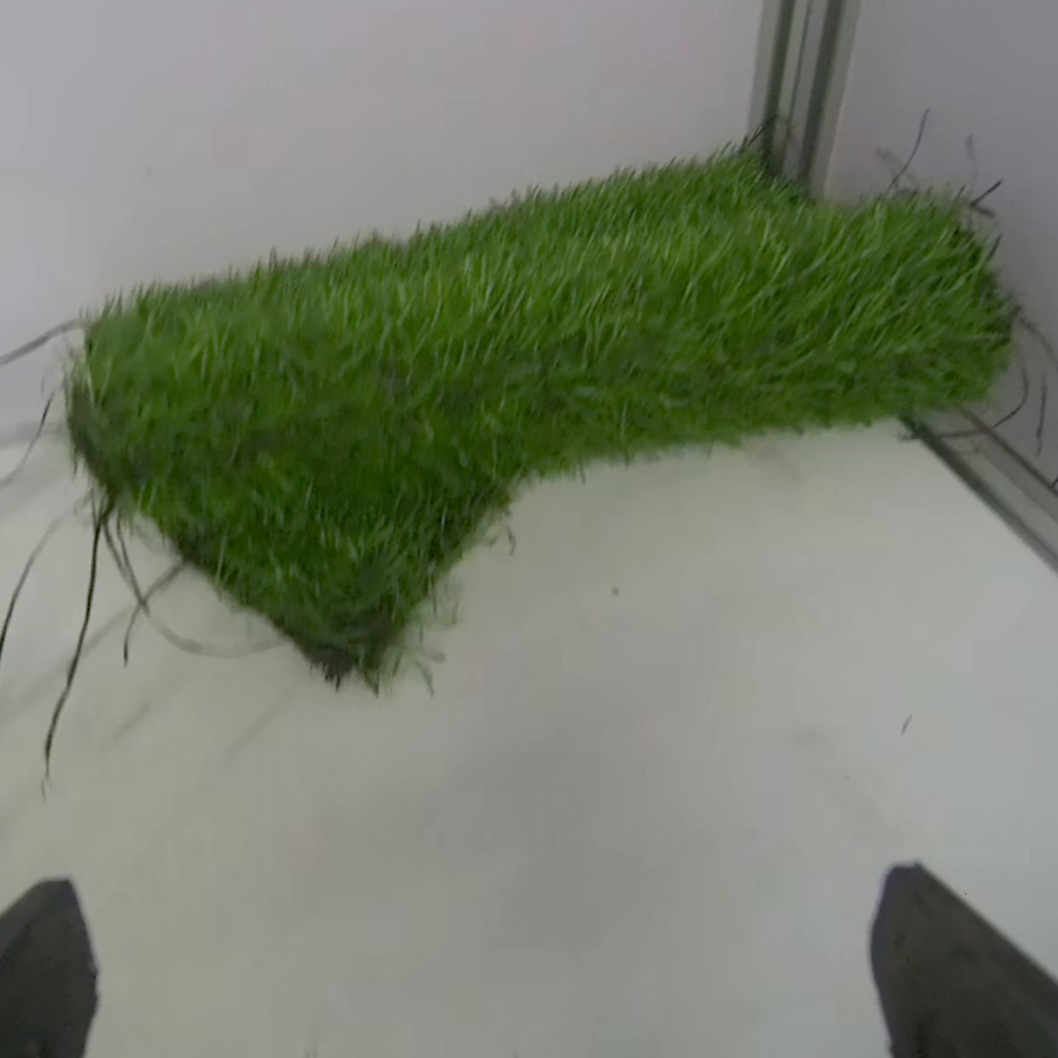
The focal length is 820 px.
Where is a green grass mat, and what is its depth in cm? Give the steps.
Location: (528, 368)
Edge pixels: (139, 516), (1008, 298)
Size in the image = √((1008 − 139)² + (516 − 298)²) = 896 px
Physical size ≈ 30.6 cm
Depth = focal length × physical size / size in the image = 820 × 30.6 / 896 = 28.0 cm
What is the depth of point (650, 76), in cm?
38.8
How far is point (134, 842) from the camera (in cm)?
23.8
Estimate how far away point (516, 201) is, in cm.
39.6
